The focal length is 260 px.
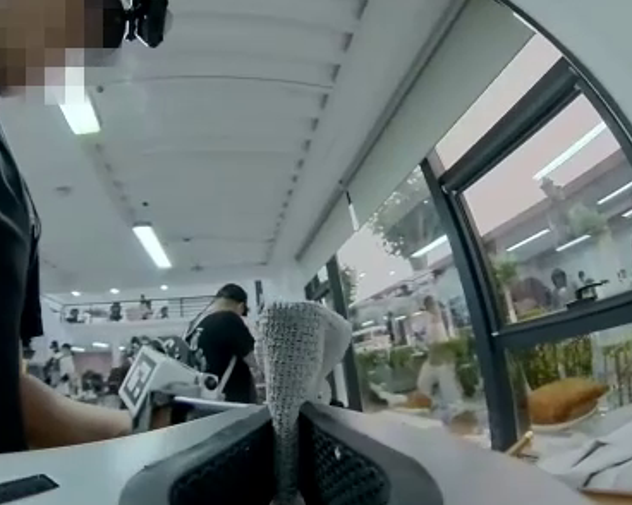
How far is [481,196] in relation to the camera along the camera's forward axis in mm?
1192

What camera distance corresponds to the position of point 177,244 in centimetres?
322.2

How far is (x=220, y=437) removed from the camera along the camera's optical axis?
0.067 m

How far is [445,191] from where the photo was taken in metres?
1.336

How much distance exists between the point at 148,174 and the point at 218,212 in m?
0.925

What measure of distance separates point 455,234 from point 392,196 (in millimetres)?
609

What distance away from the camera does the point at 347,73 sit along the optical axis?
62.14 inches

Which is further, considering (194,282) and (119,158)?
(194,282)

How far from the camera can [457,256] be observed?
1254 millimetres

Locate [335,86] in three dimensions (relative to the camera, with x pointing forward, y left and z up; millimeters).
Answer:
(1738, -160, 1193)

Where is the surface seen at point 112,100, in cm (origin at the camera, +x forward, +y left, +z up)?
(133.5, 133.1, 107.4)

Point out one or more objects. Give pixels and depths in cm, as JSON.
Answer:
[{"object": "grey cloth", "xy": [296, 356], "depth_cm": 9.5}]

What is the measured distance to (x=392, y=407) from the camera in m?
1.959

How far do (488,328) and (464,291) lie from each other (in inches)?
8.48

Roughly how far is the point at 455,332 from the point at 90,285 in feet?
14.548

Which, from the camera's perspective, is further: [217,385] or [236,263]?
[236,263]

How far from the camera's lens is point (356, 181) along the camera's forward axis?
2120mm

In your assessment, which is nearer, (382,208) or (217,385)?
(217,385)
